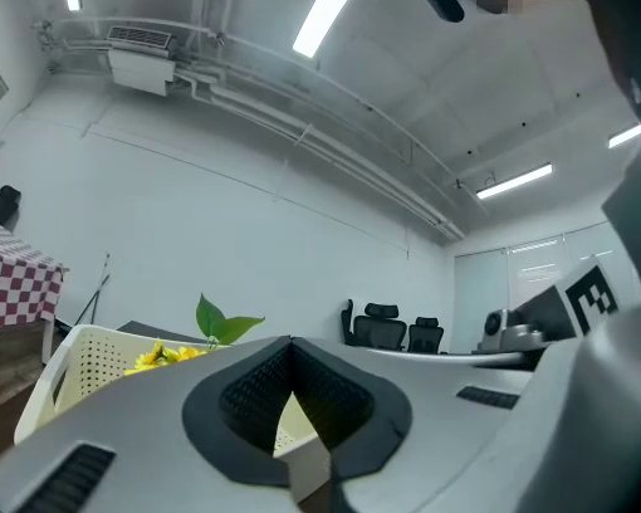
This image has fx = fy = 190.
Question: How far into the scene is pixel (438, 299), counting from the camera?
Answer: It's roughly 137 in from the lens.

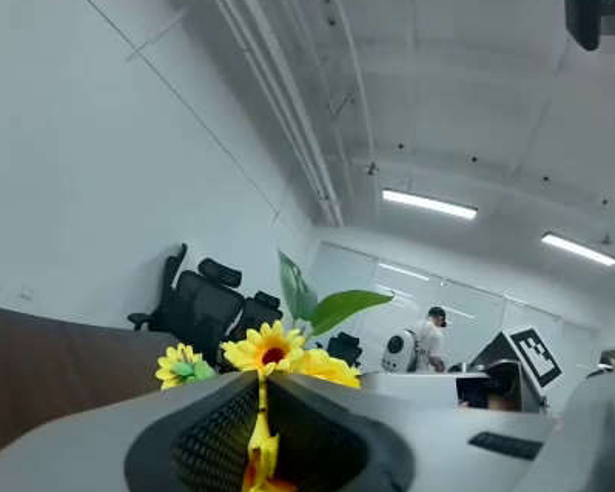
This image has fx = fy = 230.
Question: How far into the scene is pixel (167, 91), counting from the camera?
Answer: It's roughly 53 in from the lens.

